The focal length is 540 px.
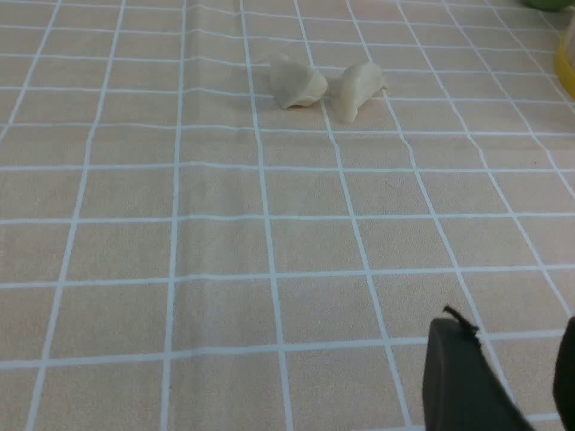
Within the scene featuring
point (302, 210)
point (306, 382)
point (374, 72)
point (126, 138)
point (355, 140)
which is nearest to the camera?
point (306, 382)

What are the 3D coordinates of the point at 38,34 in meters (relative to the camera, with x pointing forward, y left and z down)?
(0.400, 0.180, -0.131)

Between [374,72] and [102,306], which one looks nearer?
[102,306]

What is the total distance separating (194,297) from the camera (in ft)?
0.817

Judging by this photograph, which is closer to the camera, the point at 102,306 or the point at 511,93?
the point at 102,306

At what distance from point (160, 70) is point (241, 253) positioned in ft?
0.574

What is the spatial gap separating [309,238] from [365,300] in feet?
0.151

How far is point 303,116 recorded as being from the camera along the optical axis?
1.180 feet

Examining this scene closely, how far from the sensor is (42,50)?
38.5cm

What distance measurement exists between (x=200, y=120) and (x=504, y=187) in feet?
0.632

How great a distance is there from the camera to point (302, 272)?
0.265 meters

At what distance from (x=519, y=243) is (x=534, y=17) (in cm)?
31.6

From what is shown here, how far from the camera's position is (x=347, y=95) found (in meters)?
0.381

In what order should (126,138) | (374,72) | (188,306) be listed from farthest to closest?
(374,72) → (126,138) → (188,306)

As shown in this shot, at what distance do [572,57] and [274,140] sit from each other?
25.5 cm

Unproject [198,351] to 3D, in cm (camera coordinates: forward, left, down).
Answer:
(23.0, 3.8, 5.7)

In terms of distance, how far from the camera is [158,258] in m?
0.263

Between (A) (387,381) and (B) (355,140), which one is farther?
(B) (355,140)

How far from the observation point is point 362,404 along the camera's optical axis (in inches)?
8.62

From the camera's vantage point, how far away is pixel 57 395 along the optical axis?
211mm

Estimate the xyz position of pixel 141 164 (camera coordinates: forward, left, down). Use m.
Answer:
(0.310, 0.083, -0.029)

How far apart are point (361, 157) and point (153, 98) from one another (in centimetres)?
14.1

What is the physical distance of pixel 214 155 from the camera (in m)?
0.321
